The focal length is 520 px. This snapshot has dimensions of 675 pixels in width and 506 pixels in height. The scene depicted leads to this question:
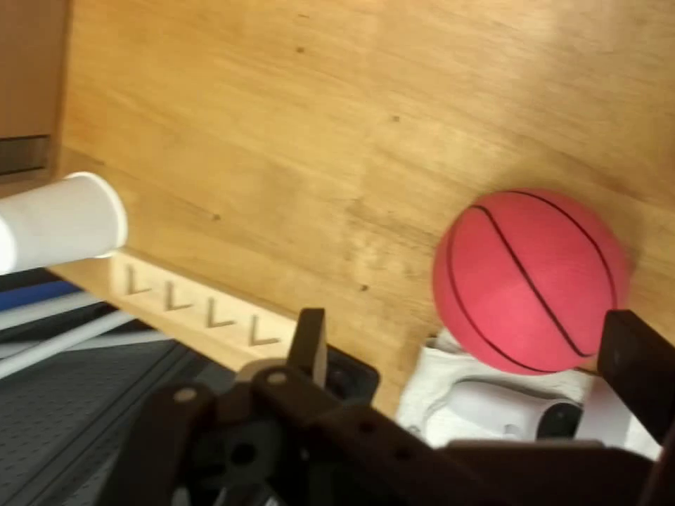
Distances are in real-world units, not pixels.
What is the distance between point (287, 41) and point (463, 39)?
13.9 cm

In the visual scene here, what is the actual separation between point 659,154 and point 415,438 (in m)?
0.328

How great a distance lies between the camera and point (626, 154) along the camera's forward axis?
0.338m

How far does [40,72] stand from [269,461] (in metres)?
0.492

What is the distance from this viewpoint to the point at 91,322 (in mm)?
1201

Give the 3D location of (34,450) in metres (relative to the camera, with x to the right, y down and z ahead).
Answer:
(-0.561, 0.366, 0.991)

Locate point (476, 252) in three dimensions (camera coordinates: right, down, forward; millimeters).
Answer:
(86, 0, 315)

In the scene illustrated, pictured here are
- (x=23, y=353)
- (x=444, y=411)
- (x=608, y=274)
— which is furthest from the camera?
(x=23, y=353)

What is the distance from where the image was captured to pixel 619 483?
3.31 inches

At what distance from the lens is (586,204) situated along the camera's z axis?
1.171 feet

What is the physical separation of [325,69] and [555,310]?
9.80 inches

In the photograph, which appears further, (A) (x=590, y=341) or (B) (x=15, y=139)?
(B) (x=15, y=139)

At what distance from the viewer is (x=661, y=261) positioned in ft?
1.141

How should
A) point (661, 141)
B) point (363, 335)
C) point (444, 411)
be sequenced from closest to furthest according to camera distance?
point (661, 141)
point (444, 411)
point (363, 335)

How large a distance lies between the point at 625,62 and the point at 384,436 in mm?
333

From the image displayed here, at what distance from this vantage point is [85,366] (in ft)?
3.968

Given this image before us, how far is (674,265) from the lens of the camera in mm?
345

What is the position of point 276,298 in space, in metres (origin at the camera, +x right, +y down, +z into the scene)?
(-0.057, 0.043, 0.490)

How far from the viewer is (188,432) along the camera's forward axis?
0.098 metres

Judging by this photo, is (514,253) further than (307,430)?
Yes

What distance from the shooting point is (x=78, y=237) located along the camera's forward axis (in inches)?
19.62

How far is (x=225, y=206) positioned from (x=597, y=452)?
425mm

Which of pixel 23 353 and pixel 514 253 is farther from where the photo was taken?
pixel 23 353
